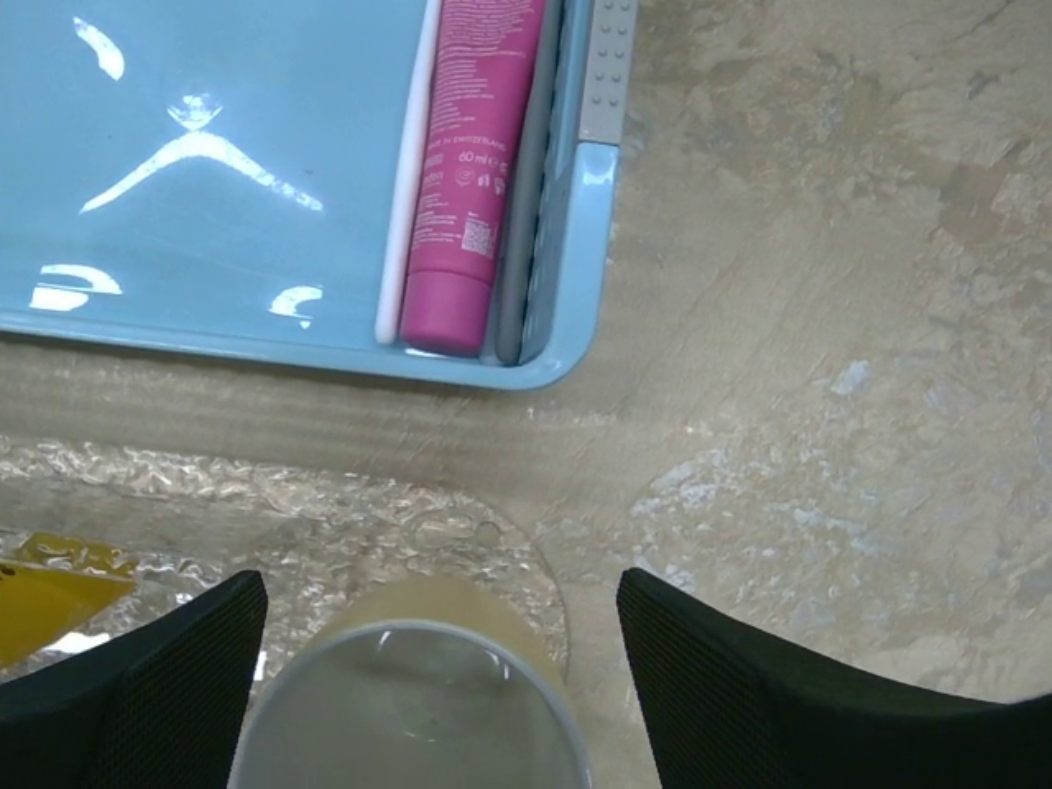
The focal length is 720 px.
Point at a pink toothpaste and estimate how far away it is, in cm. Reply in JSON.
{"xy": [485, 48], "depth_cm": 24.6}
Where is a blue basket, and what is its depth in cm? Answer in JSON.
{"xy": [55, 168], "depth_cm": 26.9}
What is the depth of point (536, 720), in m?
0.161
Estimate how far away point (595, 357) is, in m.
0.261
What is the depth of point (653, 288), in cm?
26.1
